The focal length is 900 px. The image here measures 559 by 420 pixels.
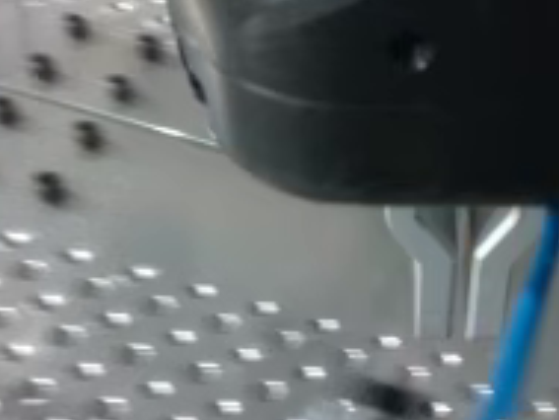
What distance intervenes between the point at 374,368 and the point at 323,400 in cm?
2.1

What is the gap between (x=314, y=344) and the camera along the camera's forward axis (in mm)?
281

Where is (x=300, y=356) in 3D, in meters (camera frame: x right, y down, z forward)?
(0.006, 0.045, 0.276)

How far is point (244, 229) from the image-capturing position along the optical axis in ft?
1.033

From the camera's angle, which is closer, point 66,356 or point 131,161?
point 66,356

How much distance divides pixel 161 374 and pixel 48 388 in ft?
0.100

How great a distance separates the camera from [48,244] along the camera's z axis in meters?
0.298

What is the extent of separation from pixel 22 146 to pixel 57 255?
56 millimetres

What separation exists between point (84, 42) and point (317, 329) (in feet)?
0.556

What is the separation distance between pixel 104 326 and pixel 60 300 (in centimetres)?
1.7

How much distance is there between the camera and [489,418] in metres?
0.267

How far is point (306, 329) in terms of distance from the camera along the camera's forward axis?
285 millimetres

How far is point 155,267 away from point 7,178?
63 millimetres

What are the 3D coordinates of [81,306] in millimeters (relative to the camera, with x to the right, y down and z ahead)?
(-59, 29, 281)

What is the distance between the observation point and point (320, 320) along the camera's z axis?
0.941ft

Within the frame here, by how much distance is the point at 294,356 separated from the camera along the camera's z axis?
0.906ft

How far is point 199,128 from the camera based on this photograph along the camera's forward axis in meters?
0.352

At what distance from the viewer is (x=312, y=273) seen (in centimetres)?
30.4

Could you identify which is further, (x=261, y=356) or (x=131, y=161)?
(x=131, y=161)

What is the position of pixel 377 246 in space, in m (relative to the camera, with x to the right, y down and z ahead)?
(0.035, 0.013, 0.318)
